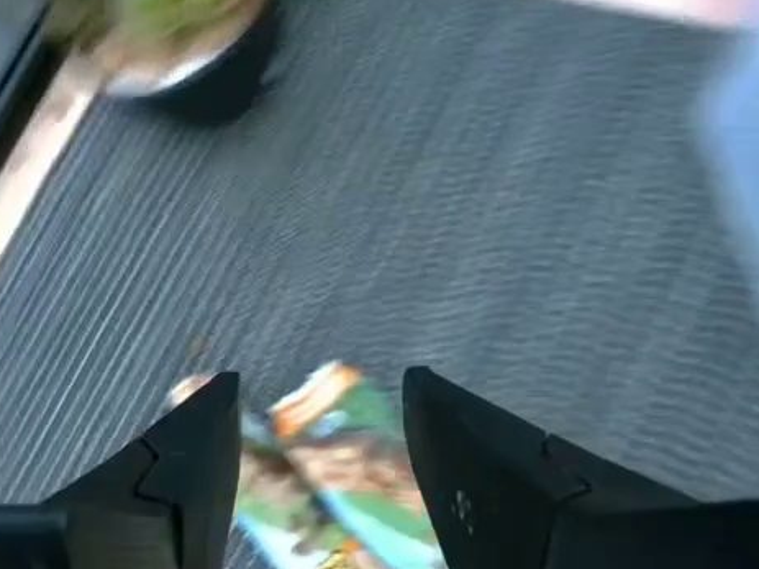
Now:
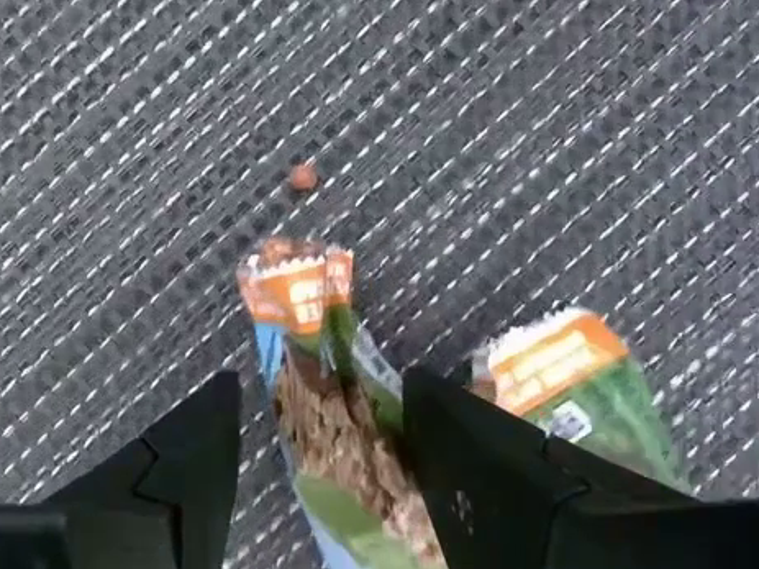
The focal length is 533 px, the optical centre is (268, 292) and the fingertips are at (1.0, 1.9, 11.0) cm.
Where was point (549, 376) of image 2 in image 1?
[321, 402]
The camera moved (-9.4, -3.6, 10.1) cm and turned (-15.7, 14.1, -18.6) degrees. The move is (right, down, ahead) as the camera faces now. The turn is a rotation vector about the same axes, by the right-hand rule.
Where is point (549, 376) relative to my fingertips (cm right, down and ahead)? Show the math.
In image 1: (321, 402)
Lens distortion: small
With the camera's turn undone = (321, 402) rotated by (15.7, -14.1, 18.6) degrees = (177, 246)
Disparity in x = 177 - 549 = -372 px
Pixels from centre = 177 - 268 = -91 px
Depth = (focal length * move right - pixels from centre * move ahead) / disparity = (533 * (-9.4) - (-91) * 10.1) / (-372) = (-5010.2 - (-919.1)) / (-372) = -4091.1 / (-372) = 11.0 cm
Right of the camera = (x - centre x) * depth / focal length = (549 - 268) * 11.0 / 533 = 5.8 cm
Down from the camera = (y - centre y) * depth / focal length = (376 - 292) * 11.0 / 533 = 1.7 cm
Offset = (right, down, depth) - fingertips = (5.8, 1.7, 11.0) - (1.0, 1.9, 11.0) = (4.8, -0.2, 0.0) cm
Would closing now pinch that exact spot? maybe
